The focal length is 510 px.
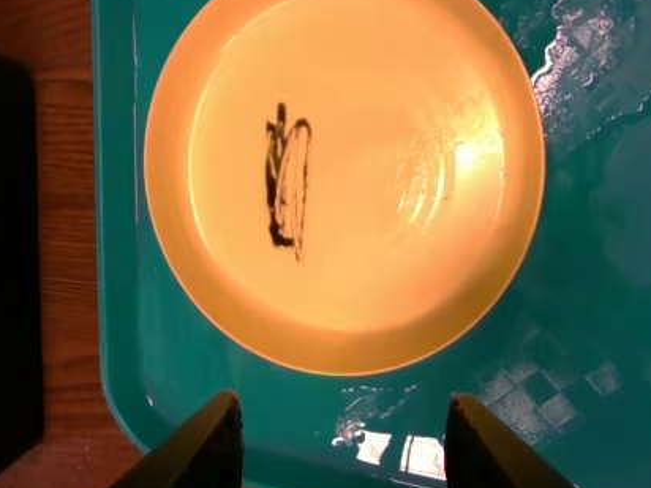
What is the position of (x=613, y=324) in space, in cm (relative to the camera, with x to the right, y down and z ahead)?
(12.0, 3.4, 21.0)

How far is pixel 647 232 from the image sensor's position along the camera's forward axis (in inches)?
7.91

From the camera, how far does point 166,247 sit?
262 millimetres

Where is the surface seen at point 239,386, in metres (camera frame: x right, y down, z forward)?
(-0.046, 0.077, 0.281)

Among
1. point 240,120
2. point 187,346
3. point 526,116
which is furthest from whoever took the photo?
point 187,346

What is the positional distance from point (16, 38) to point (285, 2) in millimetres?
182

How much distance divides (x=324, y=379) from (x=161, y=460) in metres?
0.199

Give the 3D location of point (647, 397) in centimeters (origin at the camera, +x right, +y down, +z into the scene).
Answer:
(13.4, 6.4, 20.8)

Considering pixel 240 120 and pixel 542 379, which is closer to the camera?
pixel 542 379

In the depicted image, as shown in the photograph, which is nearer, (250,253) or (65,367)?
(250,253)

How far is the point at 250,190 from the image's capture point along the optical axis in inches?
10.13

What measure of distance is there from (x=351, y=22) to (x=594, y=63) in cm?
10.4

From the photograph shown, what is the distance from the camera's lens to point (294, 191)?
249 millimetres

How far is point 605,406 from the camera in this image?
8.46 inches

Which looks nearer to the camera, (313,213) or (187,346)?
(313,213)

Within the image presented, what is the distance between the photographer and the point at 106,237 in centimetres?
28.5

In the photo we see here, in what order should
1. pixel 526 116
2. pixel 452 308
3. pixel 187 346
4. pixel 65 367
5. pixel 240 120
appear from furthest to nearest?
pixel 65 367, pixel 187 346, pixel 240 120, pixel 452 308, pixel 526 116

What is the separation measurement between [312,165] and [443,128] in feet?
0.208

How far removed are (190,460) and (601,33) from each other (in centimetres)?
21.3

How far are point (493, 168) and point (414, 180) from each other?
1.36 inches

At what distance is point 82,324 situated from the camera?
1.043 ft

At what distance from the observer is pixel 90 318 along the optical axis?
1.034 ft

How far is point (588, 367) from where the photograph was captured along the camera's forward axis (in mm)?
215
